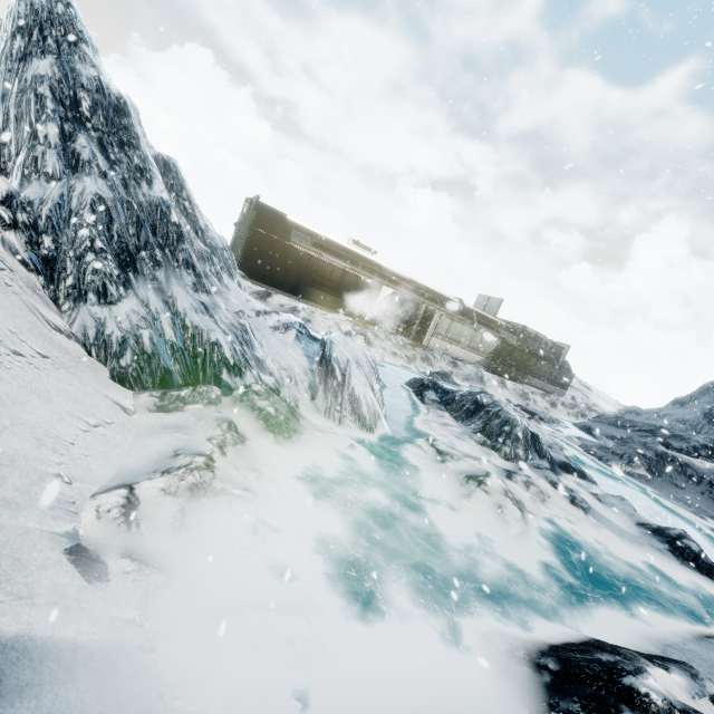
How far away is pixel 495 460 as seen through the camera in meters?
8.59

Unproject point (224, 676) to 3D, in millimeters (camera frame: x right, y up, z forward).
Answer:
(-837, -2023, 2260)

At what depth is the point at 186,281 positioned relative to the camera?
606 centimetres

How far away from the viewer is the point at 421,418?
9734mm

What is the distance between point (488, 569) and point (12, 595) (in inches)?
180

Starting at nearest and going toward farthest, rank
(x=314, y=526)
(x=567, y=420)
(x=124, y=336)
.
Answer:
(x=314, y=526), (x=124, y=336), (x=567, y=420)

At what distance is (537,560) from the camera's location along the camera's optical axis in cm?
503

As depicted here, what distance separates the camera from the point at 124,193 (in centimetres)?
587

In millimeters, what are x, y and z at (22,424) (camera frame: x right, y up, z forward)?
(-2861, -578, 3057)

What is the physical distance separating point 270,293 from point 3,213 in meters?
12.2

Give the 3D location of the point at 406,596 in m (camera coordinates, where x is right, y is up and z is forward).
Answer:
(0.50, -2.43, 3.62)

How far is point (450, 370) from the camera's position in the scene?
22.2 meters

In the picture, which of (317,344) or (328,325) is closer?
(317,344)

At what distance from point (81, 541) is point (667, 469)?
63.4 feet

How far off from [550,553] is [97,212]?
28.2 ft

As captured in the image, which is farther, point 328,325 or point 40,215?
point 328,325

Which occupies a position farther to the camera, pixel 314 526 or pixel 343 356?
pixel 343 356

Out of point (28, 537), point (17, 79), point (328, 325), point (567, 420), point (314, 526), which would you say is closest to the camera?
point (28, 537)

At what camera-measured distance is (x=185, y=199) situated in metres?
9.43

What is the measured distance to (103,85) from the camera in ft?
19.8

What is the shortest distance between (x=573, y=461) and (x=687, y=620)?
8.34 m

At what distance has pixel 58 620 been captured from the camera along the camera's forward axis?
2012 mm

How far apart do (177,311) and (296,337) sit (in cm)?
296
